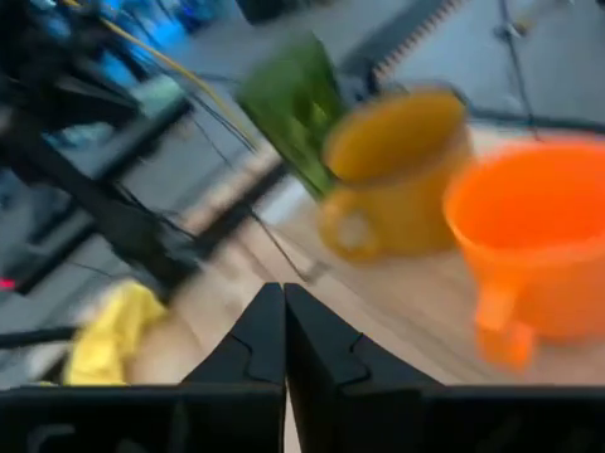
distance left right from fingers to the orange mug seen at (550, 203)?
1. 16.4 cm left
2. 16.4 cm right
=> 2. 16.4 cm right
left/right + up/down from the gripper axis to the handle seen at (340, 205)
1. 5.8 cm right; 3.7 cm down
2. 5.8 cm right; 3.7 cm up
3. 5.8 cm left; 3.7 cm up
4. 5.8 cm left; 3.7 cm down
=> 1. 5.8 cm right; 3.7 cm down
